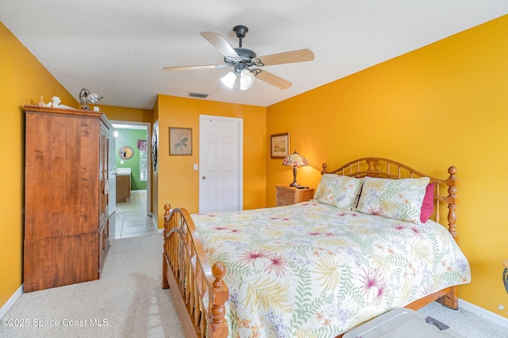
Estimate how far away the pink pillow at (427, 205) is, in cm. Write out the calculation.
Edges: (430, 182), (425, 222)
Physical size ≈ 37.0 cm
Apparent size = sqrt((430 - 425)^2 + (222 - 182)^2) = 40 px
Focal length ≈ 250 px
Depth = focal length * physical size / apparent size = 250 * 37.0 / 40 = 231.2 cm
